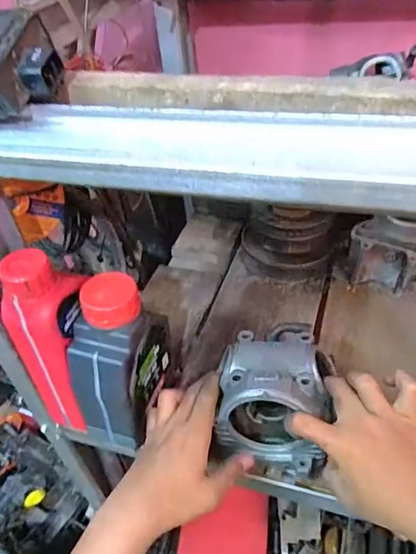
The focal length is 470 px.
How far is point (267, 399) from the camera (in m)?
0.444
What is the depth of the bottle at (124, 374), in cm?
48.0
